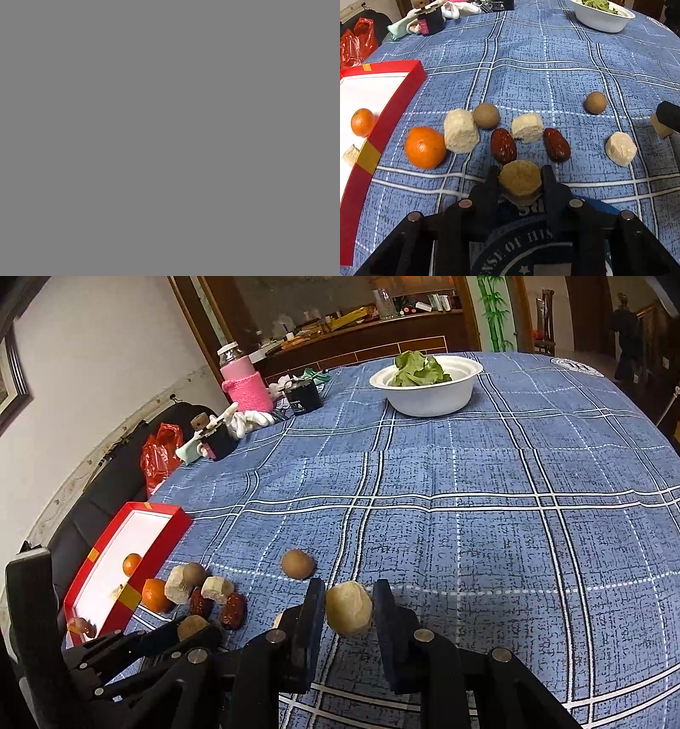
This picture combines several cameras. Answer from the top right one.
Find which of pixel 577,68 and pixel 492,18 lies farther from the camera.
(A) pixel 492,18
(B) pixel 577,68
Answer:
A
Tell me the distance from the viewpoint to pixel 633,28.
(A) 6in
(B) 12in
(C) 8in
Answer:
B
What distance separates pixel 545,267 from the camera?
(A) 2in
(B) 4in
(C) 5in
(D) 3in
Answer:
B
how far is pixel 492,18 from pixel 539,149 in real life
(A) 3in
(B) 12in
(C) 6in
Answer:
B
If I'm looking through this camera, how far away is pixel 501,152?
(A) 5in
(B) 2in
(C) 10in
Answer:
A
